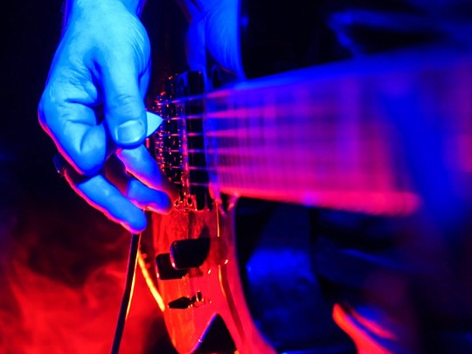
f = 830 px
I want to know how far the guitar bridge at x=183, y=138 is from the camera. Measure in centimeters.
53.4 cm from the camera.

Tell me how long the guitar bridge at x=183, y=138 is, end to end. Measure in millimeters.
Roughly 85 mm at its longest.

